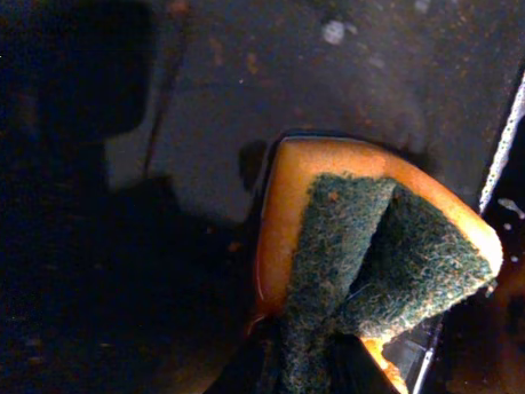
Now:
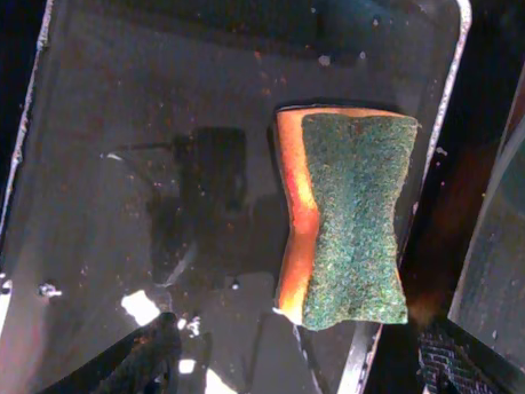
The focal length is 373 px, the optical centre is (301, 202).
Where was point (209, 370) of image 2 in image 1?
out of view
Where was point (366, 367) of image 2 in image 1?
out of view
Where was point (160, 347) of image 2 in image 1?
on the gripper
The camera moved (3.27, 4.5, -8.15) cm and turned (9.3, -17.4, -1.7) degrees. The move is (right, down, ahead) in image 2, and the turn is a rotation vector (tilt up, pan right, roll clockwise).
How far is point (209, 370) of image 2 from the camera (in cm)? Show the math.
Same point in image 1: out of view, so can't triangulate
Estimated depth ≈ 17.2 cm
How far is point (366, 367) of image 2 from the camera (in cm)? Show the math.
Same point in image 1: out of view, so can't triangulate
Estimated depth ≈ 19.1 cm
